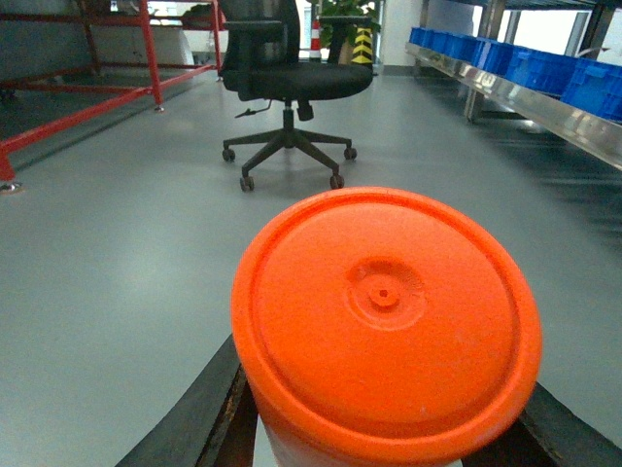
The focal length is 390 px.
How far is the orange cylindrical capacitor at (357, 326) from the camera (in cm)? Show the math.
Real size ≈ 5.0 cm
Edge pixels: (231, 326), (540, 326)
Size in pixels = 540 − 231 = 309 px
Depth = focal length × real size / size in pixels = 390 × 5.0 / 309 = 6.3 cm
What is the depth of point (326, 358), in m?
0.06
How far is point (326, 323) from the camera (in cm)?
6.3
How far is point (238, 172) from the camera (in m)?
1.75
